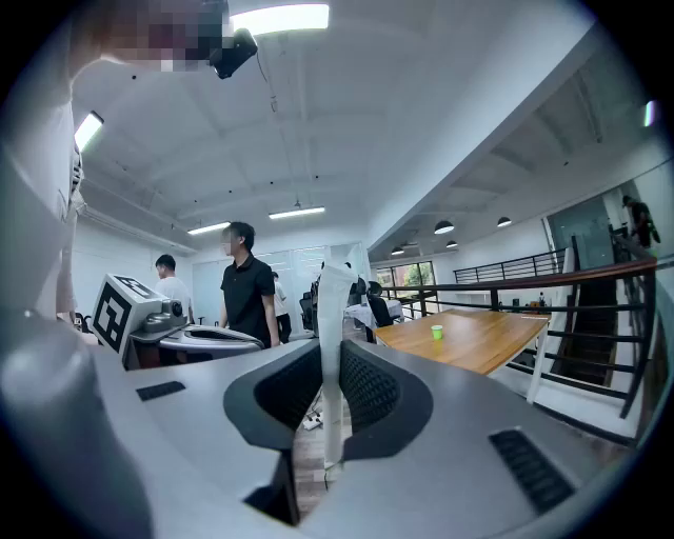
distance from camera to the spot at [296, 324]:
4222 millimetres
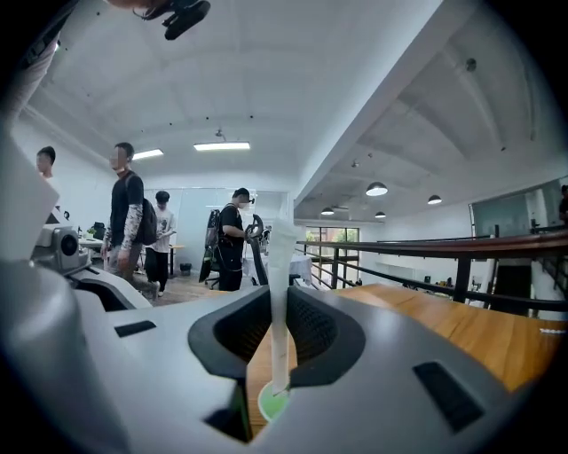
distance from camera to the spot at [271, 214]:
3918 millimetres
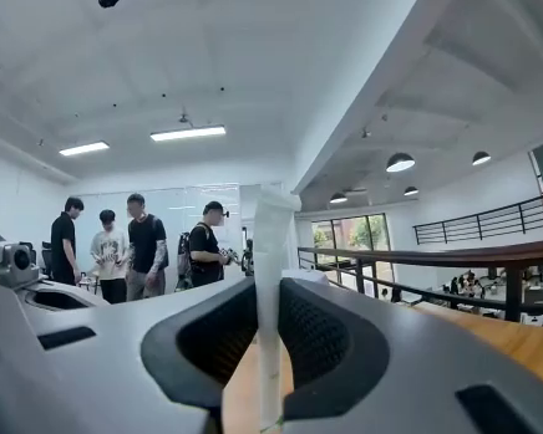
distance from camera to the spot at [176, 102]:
2850 millimetres
